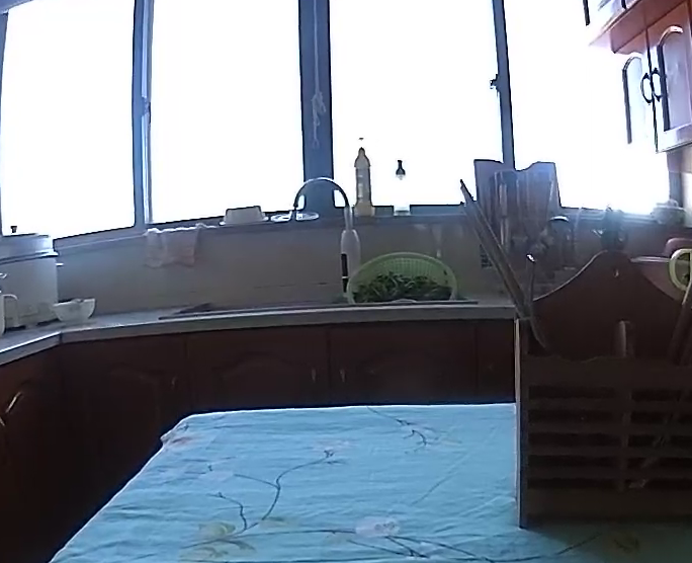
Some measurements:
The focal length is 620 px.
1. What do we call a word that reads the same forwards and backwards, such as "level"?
A word that reads the same in both directions is called a palindrome.
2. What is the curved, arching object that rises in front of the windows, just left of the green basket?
It is a kitchen tap with a curved spout.
3. Measure how far the surface at <98, 265> and the slatted wooden holder near <619, 430> are from each other. (Unit: feet) Roughly is fine. Reply in plain English.
The slatted wooden holder near <619, 430> lies at a distance from the surface at <98, 265> of about 7 feet.
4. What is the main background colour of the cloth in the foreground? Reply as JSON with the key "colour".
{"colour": "light blue"}
5. How far from the camera would you say the surface at <158, 12> is (feet)? Roughly is fine. Reply in plain English.
As far as I can tell, the surface at <158, 12> is 8 feet from the camera.
6. Estimate how far from the lens the surface at <366, 95> is. (Unit: feet) Roughly is fine. Reply in plain English.
From the lens, the surface at <366, 95> is about 8 feet away.
7. How far back from the lens is the surface at <214, 317> (feet)? Roughly is fine. Reply in plain English.
The surface at <214, 317> appears at a camera distance of 5 feet.
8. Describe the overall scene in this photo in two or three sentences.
This is a kitchen with a row of bright windows above a counter that runs along the wall. Dark wooden cabinets sit below the counter, and various kitchen items stand on it and on the ledge above. In the foreground is a surface covered with a floral cloth, with a dark slatted holder on the right.
